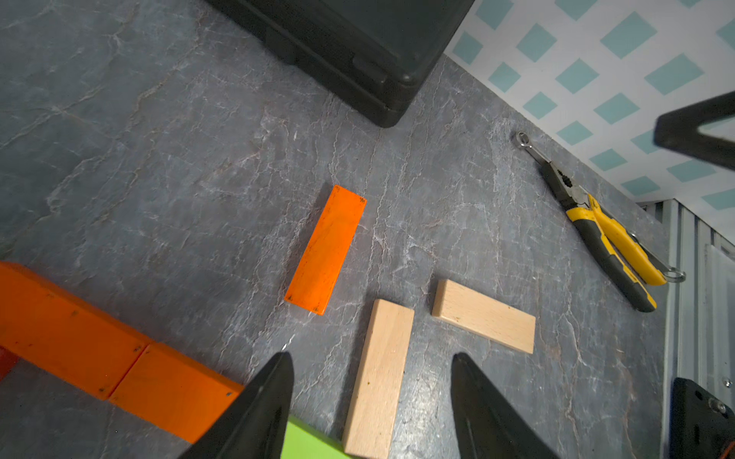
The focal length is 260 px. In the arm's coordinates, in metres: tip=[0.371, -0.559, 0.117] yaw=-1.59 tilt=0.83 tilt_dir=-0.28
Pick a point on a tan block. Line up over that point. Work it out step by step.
Tan block: pixel (379, 377)
Spot straight below the gripper: (334, 342)
Error right in the picture ≈ 0.031 m
Error up in the picture ≈ -0.020 m
Picture right, in the arm's axes = (cos(yaw), sin(yaw)) = (cos(-1.59), sin(-1.59)) = (-0.019, -1.000)
Picture up, in the arm's axes = (-sin(yaw), cos(yaw)) = (1.000, -0.019)
Move = error right · picture right + error up · picture up = 0.031 · (-0.019, -1.000) + (-0.020) · (1.000, -0.019) = (-0.021, -0.031) m
Target = tip + move = (0.371, -0.559) + (-0.021, -0.031) = (0.350, -0.590) m
Distance to move = √((-0.021)² + (-0.031)²) = 0.037 m
Lined up already (within 0.02 m)? 0.037 ≥ 0.02, so no
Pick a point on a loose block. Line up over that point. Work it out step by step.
Loose block: pixel (325, 250)
Spot straight below the gripper: (334, 342)
Error right in the picture ≈ -0.011 m
Error up in the picture ≈ 0.060 m
Picture right, in the arm's axes = (cos(yaw), sin(yaw)) = (cos(-1.59), sin(-1.59)) = (-0.019, -1.000)
Picture up, in the arm's axes = (-sin(yaw), cos(yaw)) = (1.000, -0.019)
Move = error right · picture right + error up · picture up = -0.011 · (-0.019, -1.000) + 0.060 · (1.000, -0.019) = (0.060, 0.010) m
Target = tip + move = (0.371, -0.559) + (0.060, 0.010) = (0.431, -0.549) m
Distance to move = √(0.060² + 0.010²) = 0.061 m
Lined up already (within 0.02 m)? 0.061 ≥ 0.02, so no
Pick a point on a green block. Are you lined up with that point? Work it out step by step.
Green block: pixel (307, 441)
Spot straight below the gripper: (334, 342)
Error right in the picture ≈ -0.016 m
Error up in the picture ≈ -0.050 m
Picture right, in the arm's axes = (cos(yaw), sin(yaw)) = (cos(-1.59), sin(-1.59)) = (-0.019, -1.000)
Picture up, in the arm's axes = (-sin(yaw), cos(yaw)) = (1.000, -0.019)
Move = error right · picture right + error up · picture up = -0.016 · (-0.019, -1.000) + (-0.050) · (1.000, -0.019) = (-0.050, 0.017) m
Target = tip + move = (0.371, -0.559) + (-0.050, 0.017) = (0.321, -0.542) m
Distance to move = √((-0.050)² + 0.017²) = 0.053 m
Lined up (within 0.02 m)? 0.053 ≥ 0.02, so no
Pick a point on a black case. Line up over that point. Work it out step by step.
Black case: pixel (349, 51)
Spot straight below the gripper: (334, 342)
Error right in the picture ≈ -0.003 m
Error up in the picture ≈ 0.202 m
Picture right, in the arm's axes = (cos(yaw), sin(yaw)) = (cos(-1.59), sin(-1.59)) = (-0.019, -1.000)
Picture up, in the arm's axes = (-sin(yaw), cos(yaw)) = (1.000, -0.019)
Move = error right · picture right + error up · picture up = -0.003 · (-0.019, -1.000) + 0.202 · (1.000, -0.019) = (0.202, -0.001) m
Target = tip + move = (0.371, -0.559) + (0.202, -0.001) = (0.573, -0.560) m
Distance to move = √(0.202² + (-0.001)²) = 0.202 m
Lined up already (within 0.02 m)? 0.202 ≥ 0.02, so no
